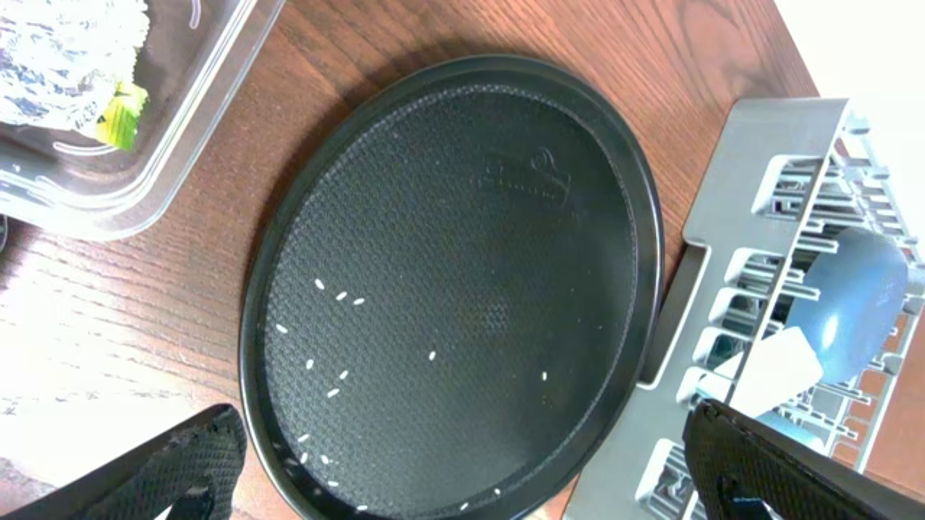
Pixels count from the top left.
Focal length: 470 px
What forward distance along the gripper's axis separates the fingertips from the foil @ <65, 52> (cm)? 12.9 centimetres
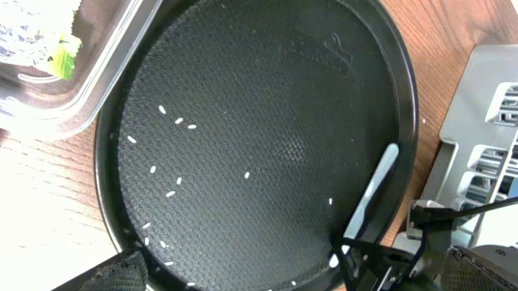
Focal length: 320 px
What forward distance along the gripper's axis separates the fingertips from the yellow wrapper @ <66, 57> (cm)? 11.9 centimetres
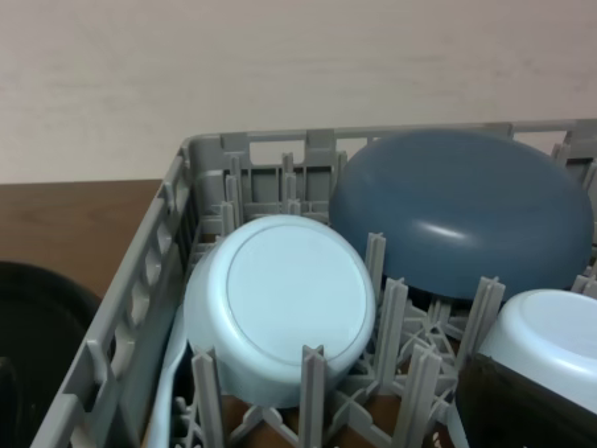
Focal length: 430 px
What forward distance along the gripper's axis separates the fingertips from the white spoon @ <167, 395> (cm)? 12.8 centimetres
